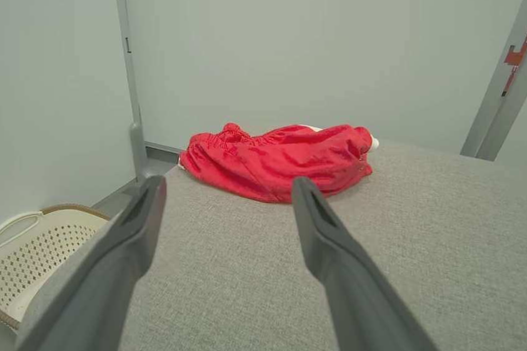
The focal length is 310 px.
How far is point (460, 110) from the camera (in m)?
0.691
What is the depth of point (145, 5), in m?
0.898
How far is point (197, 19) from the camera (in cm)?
85.4
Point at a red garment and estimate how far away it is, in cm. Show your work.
Pixel: (251, 165)
Endpoints: (180, 161), (369, 164)
Apparent size = √((369 − 180)² + (164 − 161)²) = 189 px
True size ≈ 23.1 cm
Depth = focal length × true size / apparent size = 310 × 23.1 / 189 = 37.9 cm
